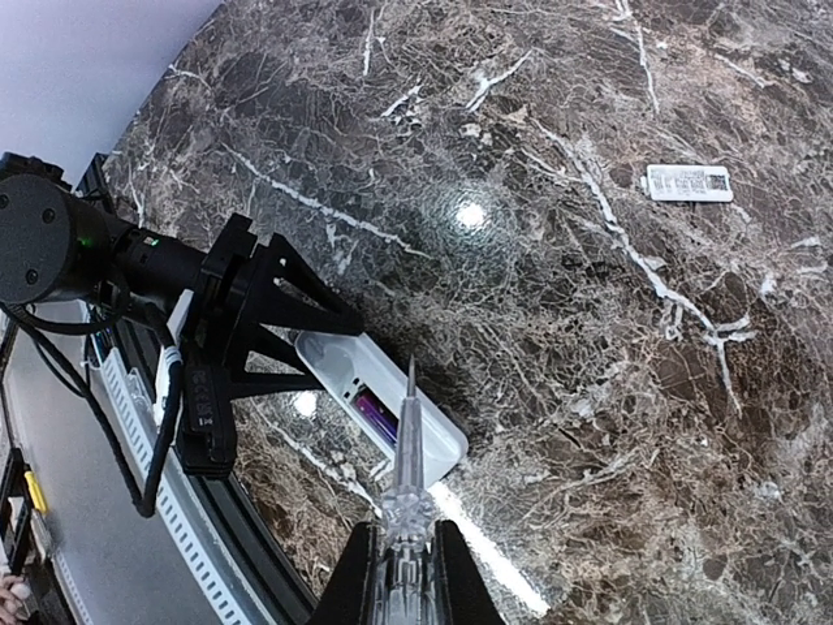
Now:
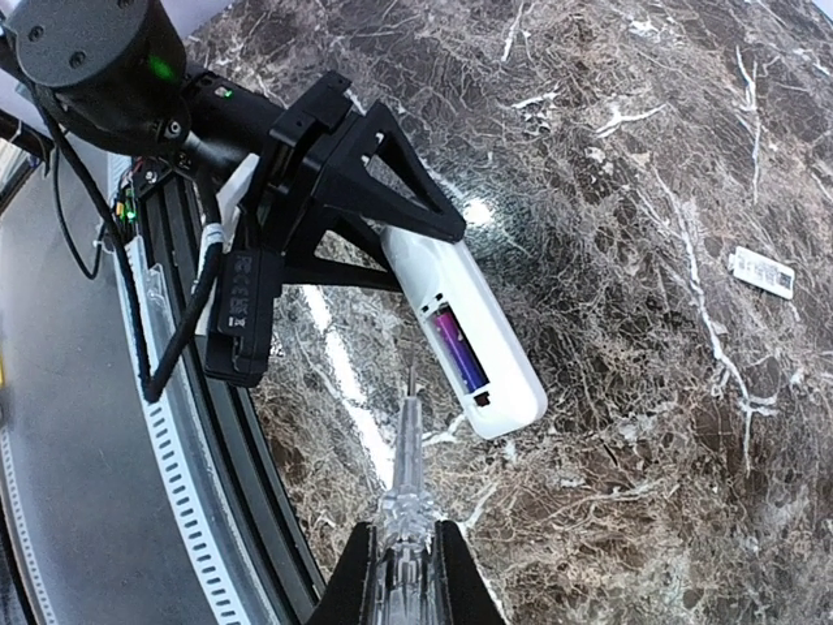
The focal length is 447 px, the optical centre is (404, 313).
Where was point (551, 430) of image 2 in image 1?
[498, 428]
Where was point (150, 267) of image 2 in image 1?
[128, 372]
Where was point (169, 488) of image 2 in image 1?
[193, 567]
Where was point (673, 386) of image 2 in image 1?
[619, 343]
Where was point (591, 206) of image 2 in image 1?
[478, 184]
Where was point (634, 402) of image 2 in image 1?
[579, 374]
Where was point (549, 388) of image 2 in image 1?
[484, 388]
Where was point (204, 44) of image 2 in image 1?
[126, 155]
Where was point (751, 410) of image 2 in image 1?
[722, 341]
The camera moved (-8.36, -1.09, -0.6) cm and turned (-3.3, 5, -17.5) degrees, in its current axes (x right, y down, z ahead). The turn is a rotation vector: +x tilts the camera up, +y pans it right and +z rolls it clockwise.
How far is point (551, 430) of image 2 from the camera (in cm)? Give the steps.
In image 1: (498, 428)
Lens distortion: too large to triangulate
Depth by eye ≈ 27.5 cm
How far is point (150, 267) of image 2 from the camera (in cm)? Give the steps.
In image 1: (128, 372)
Lens distortion: too large to triangulate
Depth by eye ≈ 41.1 cm
